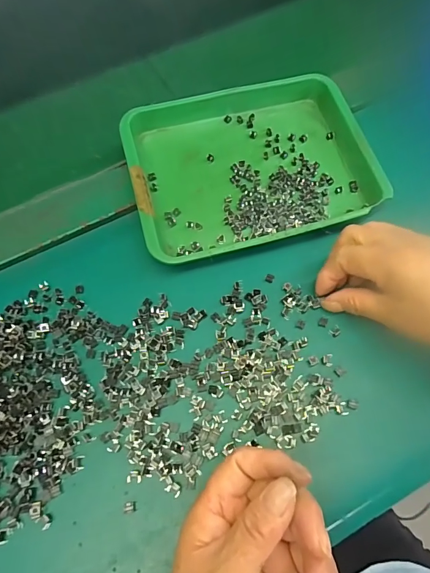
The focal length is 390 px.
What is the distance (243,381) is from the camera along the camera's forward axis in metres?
0.28

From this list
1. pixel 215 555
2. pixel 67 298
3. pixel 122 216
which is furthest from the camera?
pixel 122 216

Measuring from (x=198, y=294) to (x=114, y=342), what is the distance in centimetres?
7.7

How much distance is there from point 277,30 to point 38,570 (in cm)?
61.7

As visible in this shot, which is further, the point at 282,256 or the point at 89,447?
the point at 282,256

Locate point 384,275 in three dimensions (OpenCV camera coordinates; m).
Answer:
(0.113, -0.008, 0.257)

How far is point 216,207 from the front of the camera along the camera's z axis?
1.155 ft

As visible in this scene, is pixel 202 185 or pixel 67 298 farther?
pixel 202 185

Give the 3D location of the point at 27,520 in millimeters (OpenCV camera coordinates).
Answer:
(-123, 153, 253)

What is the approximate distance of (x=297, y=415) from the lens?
0.27 m

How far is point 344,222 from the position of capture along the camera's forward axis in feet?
1.07

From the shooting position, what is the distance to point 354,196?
355mm

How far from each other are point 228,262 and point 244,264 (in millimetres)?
13

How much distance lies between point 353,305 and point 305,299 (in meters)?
0.04

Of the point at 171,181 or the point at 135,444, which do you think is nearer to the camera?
the point at 135,444

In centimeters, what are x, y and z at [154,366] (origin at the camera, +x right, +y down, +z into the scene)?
(-4.6, 6.1, 29.3)

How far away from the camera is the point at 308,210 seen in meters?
0.35

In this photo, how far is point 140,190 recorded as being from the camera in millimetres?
334

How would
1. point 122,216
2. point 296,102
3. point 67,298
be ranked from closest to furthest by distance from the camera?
point 67,298
point 122,216
point 296,102

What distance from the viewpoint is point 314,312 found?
311 millimetres

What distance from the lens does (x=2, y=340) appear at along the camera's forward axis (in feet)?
0.98

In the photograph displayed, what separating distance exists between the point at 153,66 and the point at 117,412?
388 mm

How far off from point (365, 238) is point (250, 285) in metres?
0.10
